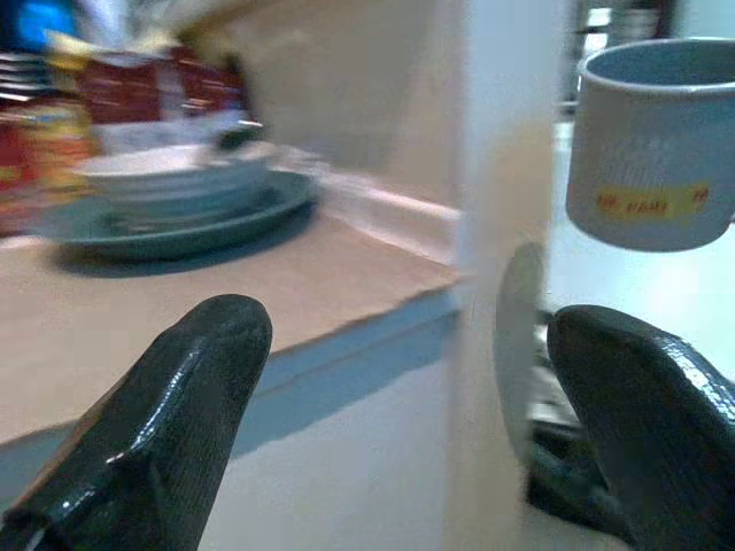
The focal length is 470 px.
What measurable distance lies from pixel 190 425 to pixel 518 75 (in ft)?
0.907

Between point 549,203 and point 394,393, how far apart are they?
0.564ft

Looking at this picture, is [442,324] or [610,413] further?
[442,324]

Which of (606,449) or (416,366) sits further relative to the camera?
(416,366)

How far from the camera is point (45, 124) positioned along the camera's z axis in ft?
1.527

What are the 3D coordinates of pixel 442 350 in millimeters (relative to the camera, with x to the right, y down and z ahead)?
(51, 54, 340)

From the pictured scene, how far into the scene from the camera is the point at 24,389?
209mm

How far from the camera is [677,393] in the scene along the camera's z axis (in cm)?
6.6

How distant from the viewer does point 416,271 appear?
12.00 inches

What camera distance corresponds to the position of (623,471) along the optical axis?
0.250 ft

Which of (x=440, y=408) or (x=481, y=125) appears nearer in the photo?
(x=481, y=125)

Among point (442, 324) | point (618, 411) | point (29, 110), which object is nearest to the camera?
point (618, 411)

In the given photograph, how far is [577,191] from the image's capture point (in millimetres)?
251

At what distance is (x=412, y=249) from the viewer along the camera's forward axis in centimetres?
34.0

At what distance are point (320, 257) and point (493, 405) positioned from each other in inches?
7.47

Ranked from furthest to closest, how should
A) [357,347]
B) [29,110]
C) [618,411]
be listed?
[29,110] → [357,347] → [618,411]

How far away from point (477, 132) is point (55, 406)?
259mm

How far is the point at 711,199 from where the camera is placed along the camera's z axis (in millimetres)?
214

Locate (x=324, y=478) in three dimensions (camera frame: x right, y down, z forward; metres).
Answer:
(-0.033, 0.139, 0.323)

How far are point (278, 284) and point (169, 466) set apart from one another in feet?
0.787

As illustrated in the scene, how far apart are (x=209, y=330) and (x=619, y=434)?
71 mm

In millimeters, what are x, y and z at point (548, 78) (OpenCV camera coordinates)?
(109, -123, 288)

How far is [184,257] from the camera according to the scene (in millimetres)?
349
